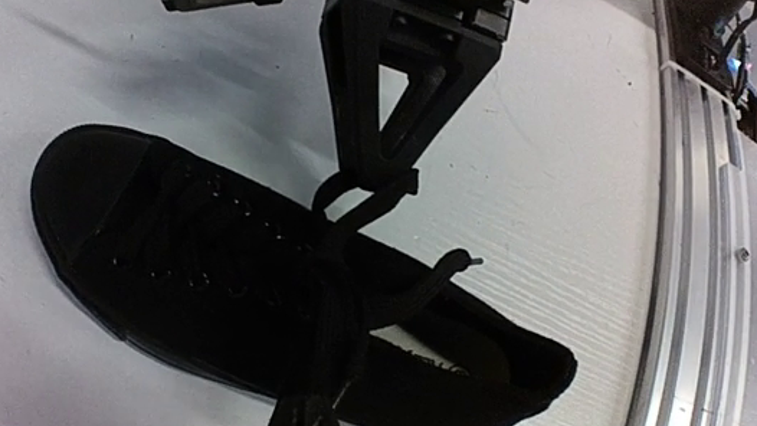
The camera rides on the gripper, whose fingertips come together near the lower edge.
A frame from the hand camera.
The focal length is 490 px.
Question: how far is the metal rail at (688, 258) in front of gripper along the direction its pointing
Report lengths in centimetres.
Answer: 14.1

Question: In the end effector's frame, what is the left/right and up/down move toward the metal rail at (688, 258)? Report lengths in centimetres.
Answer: 25.1 right / 7.9 down

